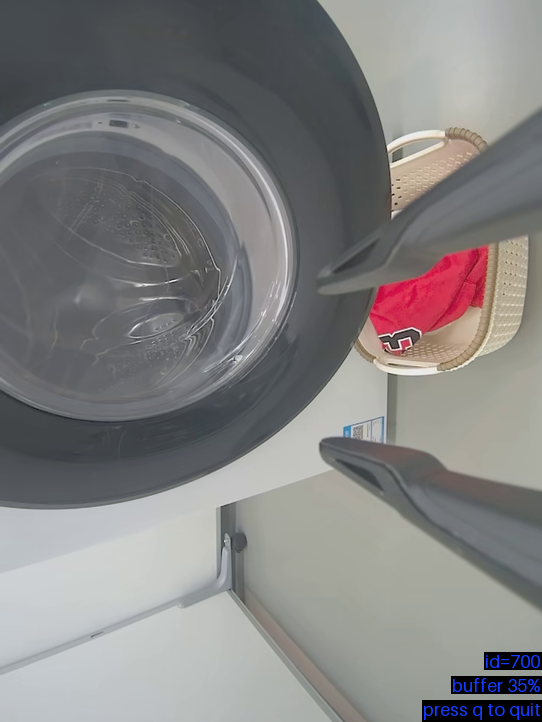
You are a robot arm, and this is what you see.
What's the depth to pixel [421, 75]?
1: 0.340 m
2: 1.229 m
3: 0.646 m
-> 3
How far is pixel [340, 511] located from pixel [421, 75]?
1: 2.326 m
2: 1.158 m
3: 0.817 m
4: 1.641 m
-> 3
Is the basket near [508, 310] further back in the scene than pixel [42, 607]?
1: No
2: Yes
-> 1
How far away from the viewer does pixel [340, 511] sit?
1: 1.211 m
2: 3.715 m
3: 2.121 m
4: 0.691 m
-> 4
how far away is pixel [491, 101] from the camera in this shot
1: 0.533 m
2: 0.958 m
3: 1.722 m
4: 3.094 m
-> 1
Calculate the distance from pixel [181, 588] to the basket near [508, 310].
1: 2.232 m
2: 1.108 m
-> 2
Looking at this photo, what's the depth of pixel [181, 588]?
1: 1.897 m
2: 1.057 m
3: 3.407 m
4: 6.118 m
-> 2
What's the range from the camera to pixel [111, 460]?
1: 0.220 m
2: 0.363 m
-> 2
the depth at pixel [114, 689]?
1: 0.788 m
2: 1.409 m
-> 1
